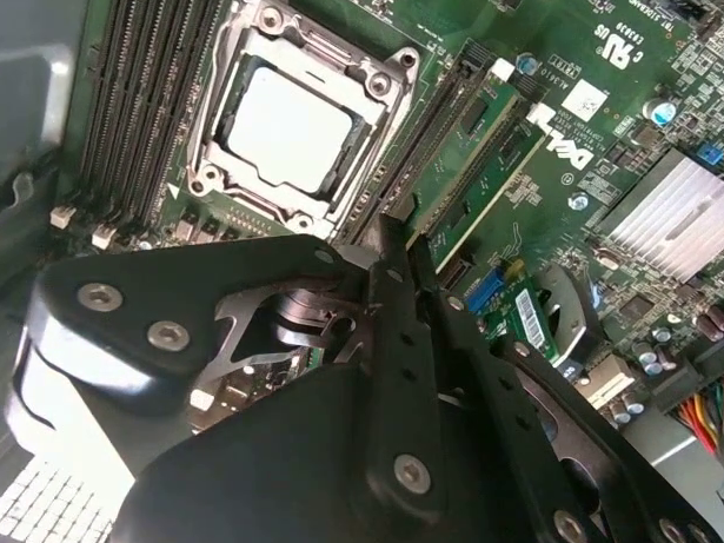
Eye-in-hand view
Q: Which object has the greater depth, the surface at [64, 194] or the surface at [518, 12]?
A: the surface at [64, 194]
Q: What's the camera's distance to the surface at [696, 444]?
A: around 22.5 cm
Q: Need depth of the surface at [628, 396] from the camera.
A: around 25.1 cm
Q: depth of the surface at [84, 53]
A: around 18.9 cm
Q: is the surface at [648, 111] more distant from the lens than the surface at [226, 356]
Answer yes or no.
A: yes
